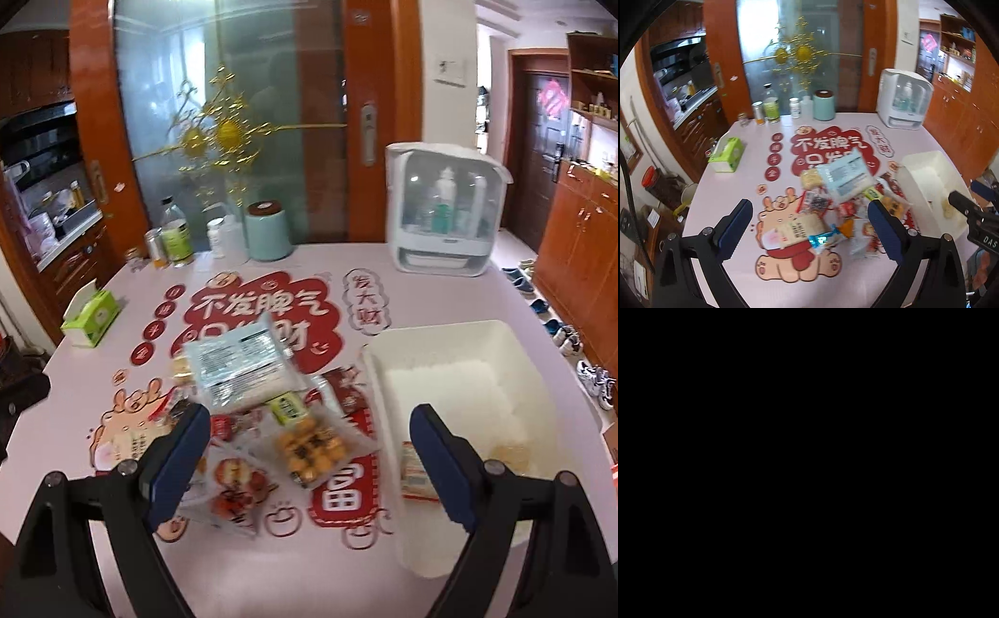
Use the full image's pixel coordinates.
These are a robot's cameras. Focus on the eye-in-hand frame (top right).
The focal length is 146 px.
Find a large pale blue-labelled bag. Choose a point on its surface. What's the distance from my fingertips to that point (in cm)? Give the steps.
Where the fingertips would meet: pixel (808, 198), depth: about 13.1 cm
Large pale blue-labelled bag: pixel (846, 176), depth: about 38.7 cm
Ahead = object depth - fingertip depth = 38.7 - 13.1 = 25.6 cm
Right of the fingertips: about 10.4 cm
Down from the fingertips: about 0.8 cm
Total distance = sqrt(ahead^2 + right^2 + down^2) = sqrt(25.6^2 + 10.4^2 + 0.8^2) = 27.6 cm
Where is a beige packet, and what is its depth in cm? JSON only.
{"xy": [796, 229], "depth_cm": 32.9}
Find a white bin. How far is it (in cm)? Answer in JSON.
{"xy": [932, 179], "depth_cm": 40.5}
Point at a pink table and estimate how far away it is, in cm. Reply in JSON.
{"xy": [734, 189], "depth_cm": 43.0}
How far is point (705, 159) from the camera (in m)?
1.331
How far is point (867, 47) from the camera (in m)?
0.512
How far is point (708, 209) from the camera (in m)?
0.372
